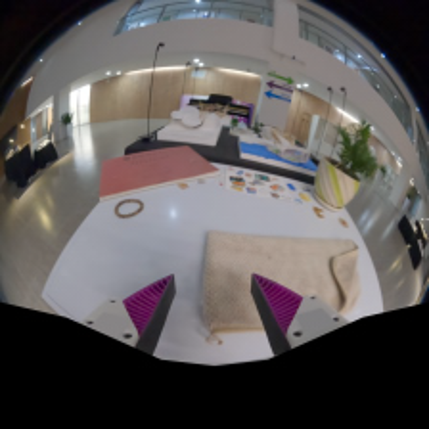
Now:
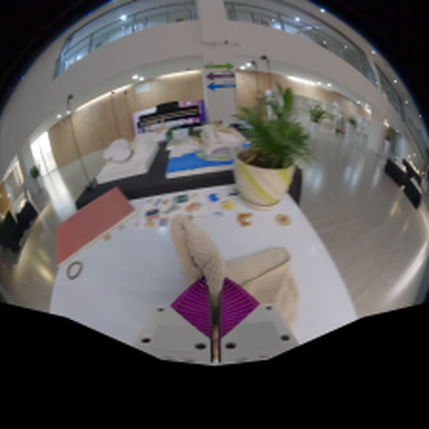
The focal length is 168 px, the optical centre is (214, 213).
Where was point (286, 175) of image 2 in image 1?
[357, 187]
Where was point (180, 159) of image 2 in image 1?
[251, 146]
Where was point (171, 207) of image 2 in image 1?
[255, 181]
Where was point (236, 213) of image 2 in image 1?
[312, 205]
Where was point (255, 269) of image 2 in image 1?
[337, 249]
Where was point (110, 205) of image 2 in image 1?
[183, 159]
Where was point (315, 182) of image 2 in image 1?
hidden
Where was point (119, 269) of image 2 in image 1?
[204, 219]
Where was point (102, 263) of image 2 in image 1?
[178, 208]
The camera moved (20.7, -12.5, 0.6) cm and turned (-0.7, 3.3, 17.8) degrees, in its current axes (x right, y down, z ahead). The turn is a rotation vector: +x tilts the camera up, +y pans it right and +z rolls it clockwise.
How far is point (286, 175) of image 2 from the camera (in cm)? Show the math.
Match in image 1: (357, 187)
Lens distortion: too large to triangulate
Estimated depth ≈ 41.1 cm
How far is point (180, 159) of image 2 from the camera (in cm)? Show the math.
Match in image 1: (251, 146)
Lens distortion: too large to triangulate
Estimated depth ≈ 83.4 cm
